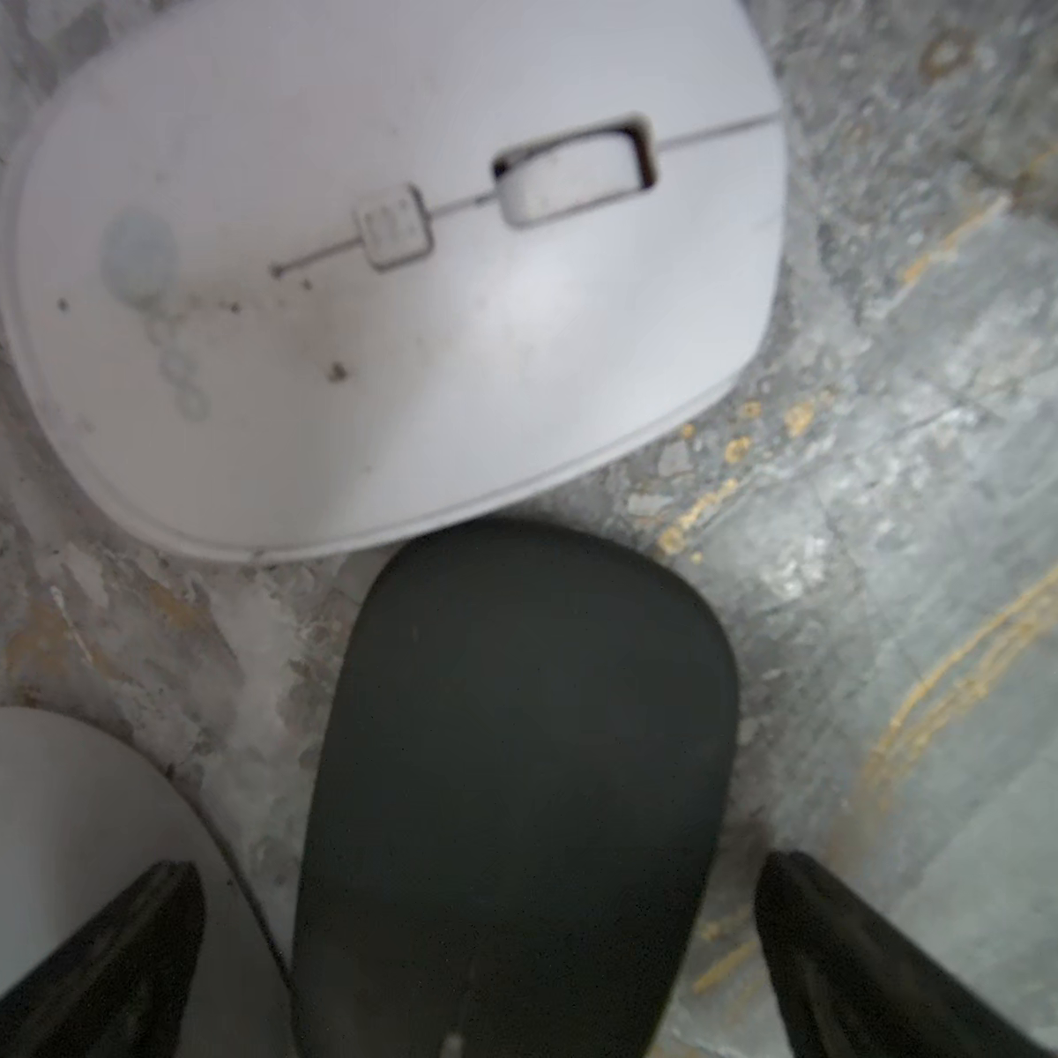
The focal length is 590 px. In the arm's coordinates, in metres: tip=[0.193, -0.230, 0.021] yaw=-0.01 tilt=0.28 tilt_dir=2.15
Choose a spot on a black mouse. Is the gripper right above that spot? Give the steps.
Black mouse: pixel (521, 791)
Where the gripper would land: (481, 874)
Offset right in the picture ≈ 0.007 m
Offset up in the picture ≈ 0.019 m
Picture right, in the arm's axes = (cos(yaw), sin(yaw)) = (cos(-0.01), sin(-0.01)) = (1.000, -0.010)
Picture up, in the arm's axes = (-sin(yaw), cos(yaw)) = (0.010, 1.000)
Move = offset right × picture right + offset up × picture up = 0.007 × (1.000, -0.010) + 0.019 × (0.010, 1.000) = (0.007, 0.019) m
Target = tip + move = (0.193, -0.230) + (0.007, 0.019) = (0.200, -0.211) m
Distance to move = √(0.007² + 0.019²) = 0.02025 m
Lined up (within 0.02 m)? 0.02025 ≥ 0.02, so no
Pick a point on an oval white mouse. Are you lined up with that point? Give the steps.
Oval white mouse: pixel (391, 251)
Where the gripper would land: (481, 874)
Offset right in the picture ≈ -0.008 m
Offset up in the picture ≈ 0.085 m
Picture right, in the arm's axes = (cos(yaw), sin(yaw)) = (cos(-0.01), sin(-0.01)) = (1.000, -0.010)
Picture up, in the arm's axes = (-sin(yaw), cos(yaw)) = (0.010, 1.000)
Move = offset right × picture right + offset up × picture up = -0.008 × (1.000, -0.010) + 0.085 × (0.010, 1.000) = (-0.007, 0.085) m
Target = tip + move = (0.193, -0.230) + (-0.007, 0.085) = (0.186, -0.145) m
Distance to move = √((-0.007)² + 0.085²) = 0.085 m
Lined up (within 0.02 m)? 0.085 ≥ 0.02, so no
